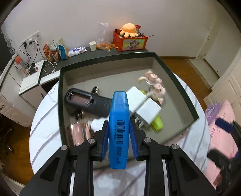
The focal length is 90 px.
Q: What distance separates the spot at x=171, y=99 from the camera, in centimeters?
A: Around 23.7 centimeters
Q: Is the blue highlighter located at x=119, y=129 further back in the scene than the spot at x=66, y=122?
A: No
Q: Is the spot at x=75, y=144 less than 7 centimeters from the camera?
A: No
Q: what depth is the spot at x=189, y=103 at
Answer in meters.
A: Around 0.177 meters
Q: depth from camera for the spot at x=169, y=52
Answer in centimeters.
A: Around 147.3 centimeters
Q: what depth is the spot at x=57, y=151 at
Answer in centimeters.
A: Around 5.8 centimeters
